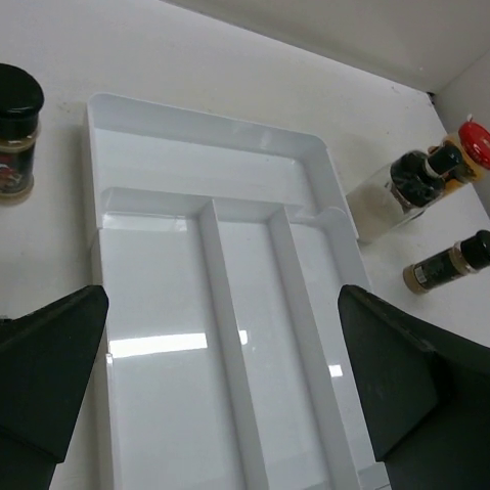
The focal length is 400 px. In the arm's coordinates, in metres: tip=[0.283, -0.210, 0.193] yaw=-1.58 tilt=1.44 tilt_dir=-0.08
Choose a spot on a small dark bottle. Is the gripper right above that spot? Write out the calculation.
Small dark bottle: pixel (479, 252)
Where the gripper would land: (109, 387)
Gap right in the picture ≈ 0.344 m
Gap up in the picture ≈ 0.154 m
Picture right, in the arm's axes = (cos(yaw), sin(yaw)) = (cos(-1.58), sin(-1.58)) = (-0.009, -1.000)
Picture up, in the arm's axes = (-sin(yaw), cos(yaw)) = (1.000, -0.009)
Move = gap right × picture right + gap up × picture up = 0.344 × (-0.009, -1.000) + 0.154 × (1.000, -0.009) = (0.151, -0.345) m
Goal = tip + move = (0.283, -0.210) + (0.151, -0.345) = (0.434, -0.555) m
Length of the move = √(0.151² + (-0.345)²) = 0.377 m
Lined up (within 0.02 m)? 0.377 ≥ 0.02, so no
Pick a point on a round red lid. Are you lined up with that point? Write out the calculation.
Round red lid: pixel (481, 146)
Where the gripper would land: (109, 387)
Gap right in the picture ≈ 0.336 m
Gap up in the picture ≈ 0.265 m
Picture right, in the arm's axes = (cos(yaw), sin(yaw)) = (cos(-1.58), sin(-1.58)) = (-0.009, -1.000)
Picture up, in the arm's axes = (-sin(yaw), cos(yaw)) = (1.000, -0.009)
Move = gap right × picture right + gap up × picture up = 0.336 × (-0.009, -1.000) + 0.265 × (1.000, -0.009) = (0.262, -0.338) m
Goal = tip + move = (0.283, -0.210) + (0.262, -0.338) = (0.545, -0.548) m
Length of the move = √(0.262² + (-0.338)²) = 0.428 m
Lined up (within 0.02 m)? 0.428 ≥ 0.02, so no
